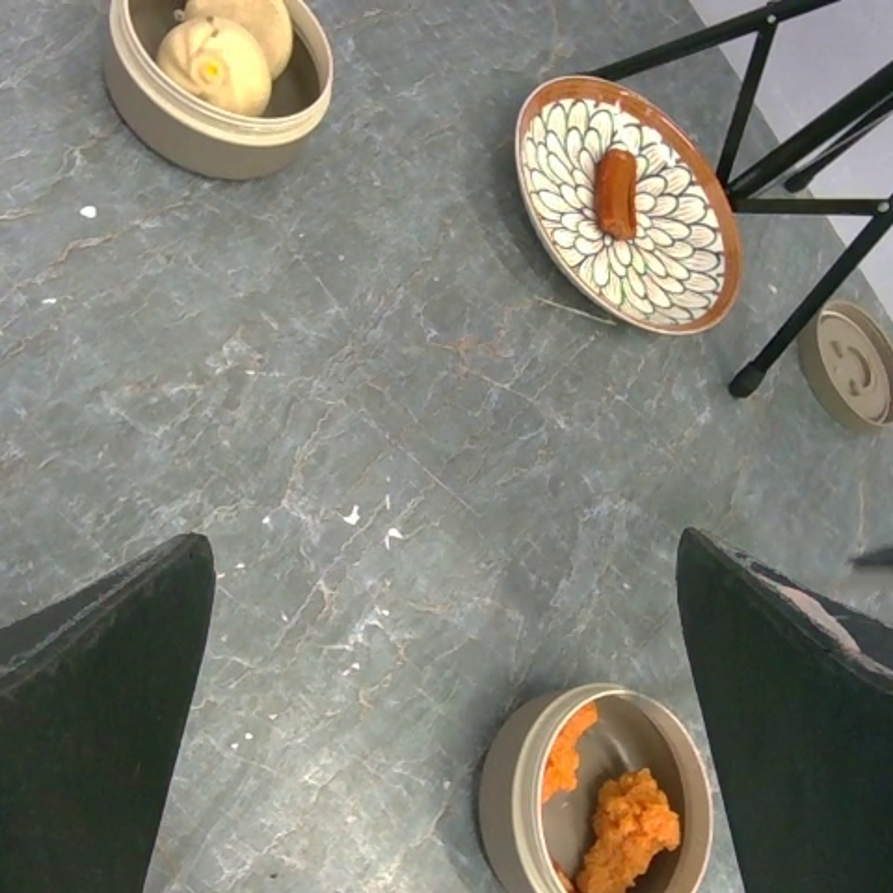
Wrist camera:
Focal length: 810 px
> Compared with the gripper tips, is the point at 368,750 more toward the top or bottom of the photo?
Bottom.
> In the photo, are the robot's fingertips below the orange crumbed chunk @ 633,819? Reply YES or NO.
NO.
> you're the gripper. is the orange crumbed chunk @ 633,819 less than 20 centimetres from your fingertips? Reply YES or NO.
NO.
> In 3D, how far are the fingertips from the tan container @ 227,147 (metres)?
0.337
